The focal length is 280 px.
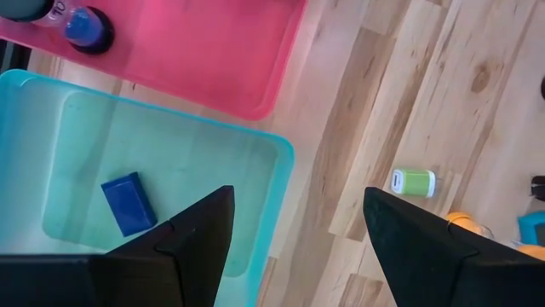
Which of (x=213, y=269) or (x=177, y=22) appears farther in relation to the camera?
(x=177, y=22)

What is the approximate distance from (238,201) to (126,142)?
0.458ft

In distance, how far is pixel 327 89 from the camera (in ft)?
1.010

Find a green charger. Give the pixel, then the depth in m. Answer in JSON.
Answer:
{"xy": [415, 181], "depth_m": 0.295}

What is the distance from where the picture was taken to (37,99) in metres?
0.287

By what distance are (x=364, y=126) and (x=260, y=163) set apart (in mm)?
127

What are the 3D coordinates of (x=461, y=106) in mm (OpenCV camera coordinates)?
(217, -58, 318)

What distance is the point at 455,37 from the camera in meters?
0.309

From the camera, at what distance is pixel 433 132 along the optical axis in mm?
319

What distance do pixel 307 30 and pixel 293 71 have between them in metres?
0.047

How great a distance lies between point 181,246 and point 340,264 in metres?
0.308

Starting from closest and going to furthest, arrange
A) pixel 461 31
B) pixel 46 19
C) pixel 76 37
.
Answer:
pixel 46 19
pixel 76 37
pixel 461 31

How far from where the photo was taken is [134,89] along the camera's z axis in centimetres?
29.6

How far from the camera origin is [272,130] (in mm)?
310

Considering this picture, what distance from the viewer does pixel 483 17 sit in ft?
1.010

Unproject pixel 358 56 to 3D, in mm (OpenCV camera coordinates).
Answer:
(93, -111, 306)

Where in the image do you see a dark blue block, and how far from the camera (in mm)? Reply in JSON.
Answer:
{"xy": [129, 203], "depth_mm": 289}

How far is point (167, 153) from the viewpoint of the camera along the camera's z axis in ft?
1.001
